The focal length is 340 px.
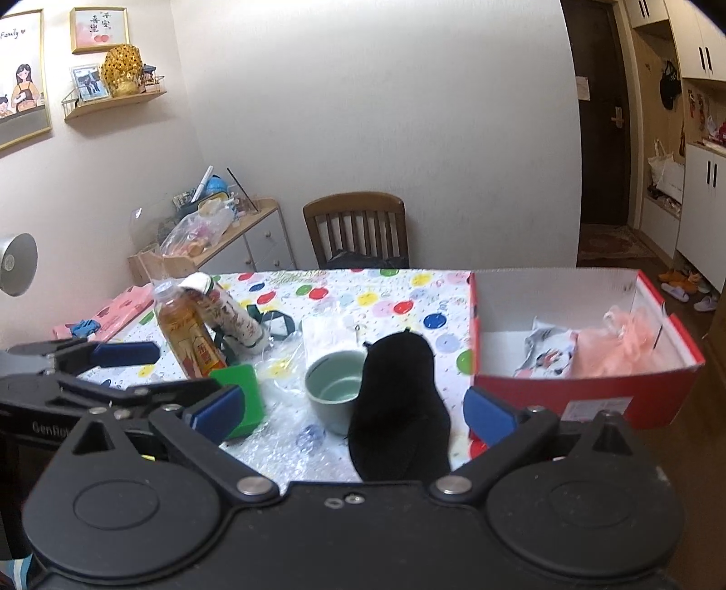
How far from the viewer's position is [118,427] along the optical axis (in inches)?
2.87

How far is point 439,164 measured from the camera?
112.9 cm

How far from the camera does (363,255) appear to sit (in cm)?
133.0

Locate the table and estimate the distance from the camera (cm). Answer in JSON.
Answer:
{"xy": [409, 291], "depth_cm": 61.9}

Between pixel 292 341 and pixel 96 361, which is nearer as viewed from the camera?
pixel 96 361

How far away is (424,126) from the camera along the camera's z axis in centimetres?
106.3

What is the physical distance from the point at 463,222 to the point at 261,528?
1303mm

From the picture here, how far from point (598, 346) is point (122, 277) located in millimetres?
1293

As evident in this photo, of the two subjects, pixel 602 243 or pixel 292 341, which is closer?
pixel 292 341

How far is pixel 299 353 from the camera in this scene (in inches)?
19.96

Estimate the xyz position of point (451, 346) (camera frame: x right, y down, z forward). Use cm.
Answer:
(13.6, 5.3, 47.4)

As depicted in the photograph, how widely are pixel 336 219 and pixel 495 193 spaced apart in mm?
635

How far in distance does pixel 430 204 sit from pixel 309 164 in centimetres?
50.2

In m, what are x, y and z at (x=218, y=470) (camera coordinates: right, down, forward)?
(-0.031, 0.035, 0.064)

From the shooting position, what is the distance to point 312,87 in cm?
106.6

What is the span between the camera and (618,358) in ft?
0.963

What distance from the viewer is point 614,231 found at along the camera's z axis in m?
2.164

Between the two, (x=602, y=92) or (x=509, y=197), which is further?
(x=602, y=92)
